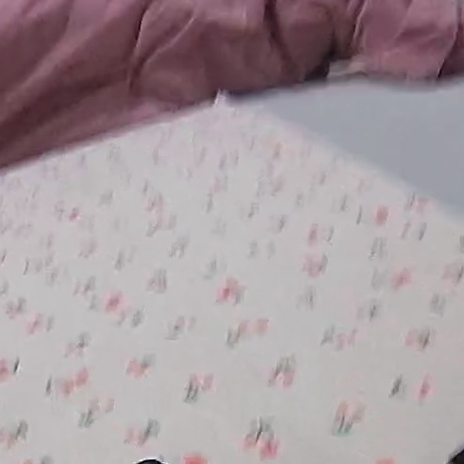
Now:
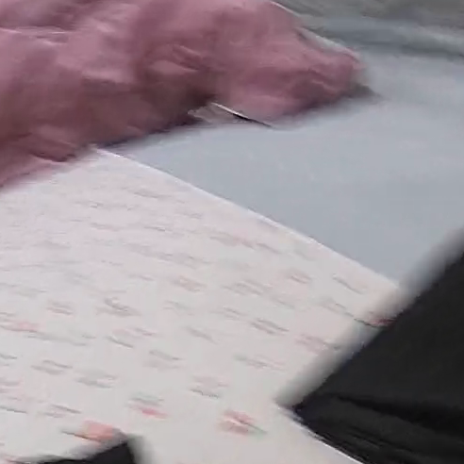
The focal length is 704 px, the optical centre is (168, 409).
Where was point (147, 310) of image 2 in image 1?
[264, 298]
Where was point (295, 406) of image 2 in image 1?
out of view
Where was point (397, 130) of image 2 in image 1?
out of view
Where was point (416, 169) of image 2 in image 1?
out of view
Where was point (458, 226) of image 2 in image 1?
out of view
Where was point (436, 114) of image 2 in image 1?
out of view
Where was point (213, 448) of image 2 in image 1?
out of view
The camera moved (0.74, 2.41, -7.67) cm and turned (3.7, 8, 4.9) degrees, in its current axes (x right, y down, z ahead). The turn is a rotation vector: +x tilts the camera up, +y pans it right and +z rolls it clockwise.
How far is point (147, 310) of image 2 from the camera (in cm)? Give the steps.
Match in image 1: (264, 298)
Lens distortion: small
Without the rotation = (264, 298) rotated by (-3.7, -8, -4.9) degrees = (157, 341)
Parallax in y = 341 - 310 = 31 px
Pixels from centre = 341 - 409 = -68 px
Depth = (focal length * move down - pixels from centre * move ahead) / parallax = (704 * 2.41 - (-68) * (-7.67)) / 31 = (1696.64 - 521.56) / 31 = 1175.08 / 31 = 37.9 cm
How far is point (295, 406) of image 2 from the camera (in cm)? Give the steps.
Match in image 1: out of view, so can't triangulate
Depth by eye ≈ 27.5 cm
